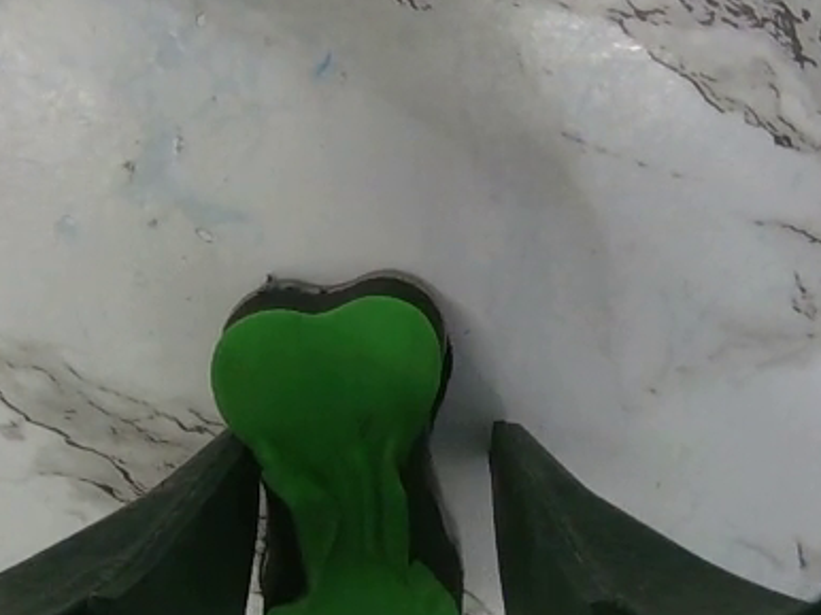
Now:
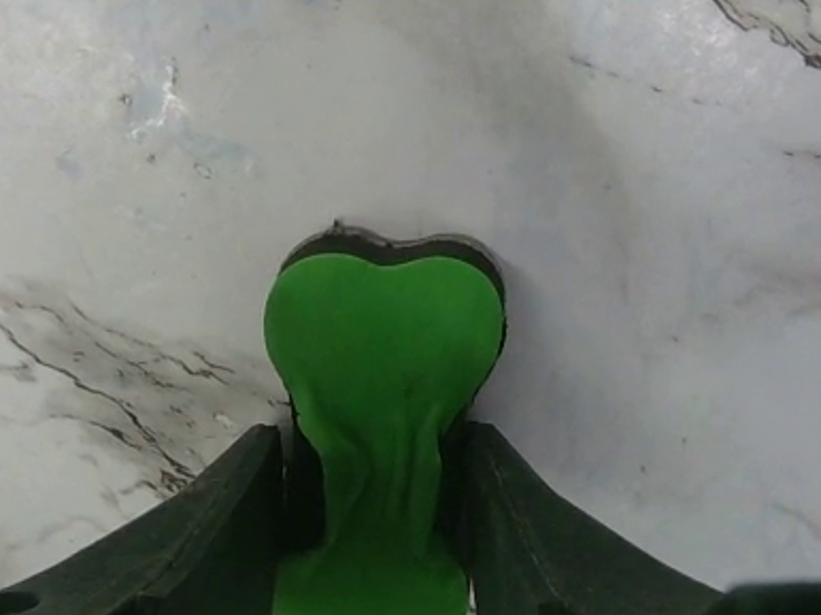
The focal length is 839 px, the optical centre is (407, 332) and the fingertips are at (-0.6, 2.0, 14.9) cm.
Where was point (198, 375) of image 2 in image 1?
[193, 431]
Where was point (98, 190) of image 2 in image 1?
[97, 253]
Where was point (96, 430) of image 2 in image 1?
[86, 487]
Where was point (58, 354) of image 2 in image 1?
[49, 412]
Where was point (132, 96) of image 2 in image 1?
[136, 163]
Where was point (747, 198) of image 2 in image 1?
[721, 263]
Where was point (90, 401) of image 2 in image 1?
[81, 458]
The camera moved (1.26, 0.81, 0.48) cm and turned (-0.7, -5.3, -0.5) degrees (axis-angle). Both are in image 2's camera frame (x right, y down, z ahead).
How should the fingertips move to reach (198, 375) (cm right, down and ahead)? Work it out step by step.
In image 1: (193, 431)
Lens distortion: small
Without the rotation = (193, 431) rotated by (0.7, 5.3, 0.5) degrees = (273, 417)
Parallax in x = 273 − 198 = 75 px
Pixels from centre = 273 − 407 = -134 px
Depth = (focal length × move right − pixels from centre × move ahead) ÷ parallax = (839 × 1.26 − (-134) × 0.48) ÷ 75 = (1057.14 − (-64.32)) ÷ 75 = 1121.46 ÷ 75 = 15.0 cm
Right of the camera = (x − centre x) × depth ÷ focal length = (198 − 407) × 15.0 ÷ 839 = -3.7 cm
Down from the camera = (y − centre y) × depth ÷ focal length = (375 − 332) × 15.0 ÷ 839 = 0.8 cm
From the fingertips = (right, down, depth) − fingertips = (-3.7, 0.8, 15.0) − (-0.6, 2.0, 14.9) = (-3.1, -1.2, 0.1) cm
Would closing now pinch that exact spot? maybe
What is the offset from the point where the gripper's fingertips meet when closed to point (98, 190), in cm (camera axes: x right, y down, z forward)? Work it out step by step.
In image 1: (97, 253)
Lens distortion: small
Without the rotation = (97, 253) rotated by (0.7, 5.3, 0.5) degrees = (183, 243)
Parallax in x = 183 − 98 = 85 px
Pixels from centre = 183 − 407 = -224 px
Depth = (focal length × move right − pixels from centre × move ahead) ÷ parallax = (839 × 1.26 − (-224) × 0.48) ÷ 85 = (1057.14 − (-107.52)) ÷ 85 = 1164.66 ÷ 85 = 13.7 cm
Right of the camera = (x − centre x) × depth ÷ focal length = (98 − 407) × 13.7 ÷ 839 = -5.0 cm
Down from the camera = (y − centre y) × depth ÷ focal length = (190 − 332) × 13.7 ÷ 839 = -2.3 cm
From the fingertips = (right, down, depth) − fingertips = (-5.0, -2.3, 13.7) − (-0.6, 2.0, 14.9) = (-4.4, -4.3, -1.2) cm
Would closing now pinch that exact spot? no
